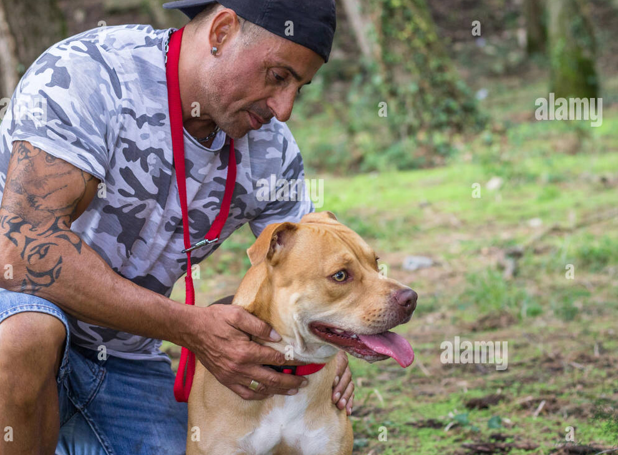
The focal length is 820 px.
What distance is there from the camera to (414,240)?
7.20 m

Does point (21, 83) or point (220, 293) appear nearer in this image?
point (21, 83)

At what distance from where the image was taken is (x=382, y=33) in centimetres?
1003

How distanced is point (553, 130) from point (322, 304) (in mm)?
7976

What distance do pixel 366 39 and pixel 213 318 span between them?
7853mm

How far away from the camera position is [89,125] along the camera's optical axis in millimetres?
3000

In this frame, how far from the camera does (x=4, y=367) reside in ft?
9.02

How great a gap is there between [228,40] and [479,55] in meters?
15.1

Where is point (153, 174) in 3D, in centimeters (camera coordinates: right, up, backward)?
(-62, 21, -324)

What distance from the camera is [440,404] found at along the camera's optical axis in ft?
14.3

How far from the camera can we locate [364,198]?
28.0ft

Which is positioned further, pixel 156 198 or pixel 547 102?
pixel 547 102

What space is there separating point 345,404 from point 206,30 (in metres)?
1.61

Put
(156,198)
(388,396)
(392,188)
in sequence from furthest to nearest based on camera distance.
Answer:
(392,188) > (388,396) > (156,198)

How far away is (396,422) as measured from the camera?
13.7ft

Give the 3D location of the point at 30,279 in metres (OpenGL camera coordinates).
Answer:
(-0.98, -0.18, -2.87)

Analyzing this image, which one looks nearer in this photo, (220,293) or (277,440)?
(277,440)

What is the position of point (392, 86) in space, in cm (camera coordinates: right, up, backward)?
(104, 175, -1018)

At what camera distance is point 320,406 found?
3247 millimetres

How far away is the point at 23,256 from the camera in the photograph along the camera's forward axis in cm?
284

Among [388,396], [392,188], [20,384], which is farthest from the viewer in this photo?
[392,188]

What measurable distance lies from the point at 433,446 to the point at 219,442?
120cm

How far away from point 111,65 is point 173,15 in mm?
10773
